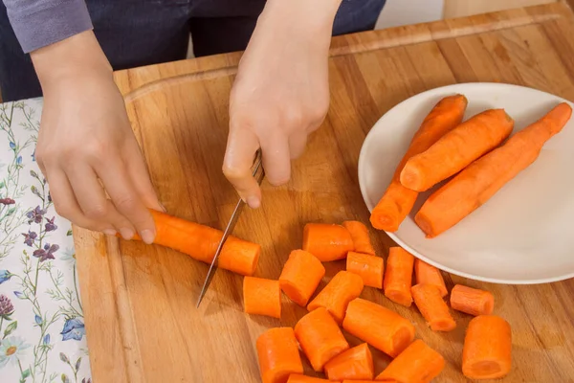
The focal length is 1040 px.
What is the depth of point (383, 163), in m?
0.953
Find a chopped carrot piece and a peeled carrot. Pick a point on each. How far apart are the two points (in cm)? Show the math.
Chopped carrot piece: pixel (378, 326), depth ≈ 84.2 cm
Peeled carrot: pixel (489, 173), depth ≈ 91.3 cm
Offset in the image plane ≈ 16.3 cm
Depth offset = 91.3 - 84.2 = 7.1 cm
Total distance = √(offset in the image plane² + depth offset²) = √(16.3² + 7.1²) = 17.8 cm
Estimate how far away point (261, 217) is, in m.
0.938
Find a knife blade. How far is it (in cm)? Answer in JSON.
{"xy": [231, 226], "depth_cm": 90.8}
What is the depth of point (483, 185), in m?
0.908
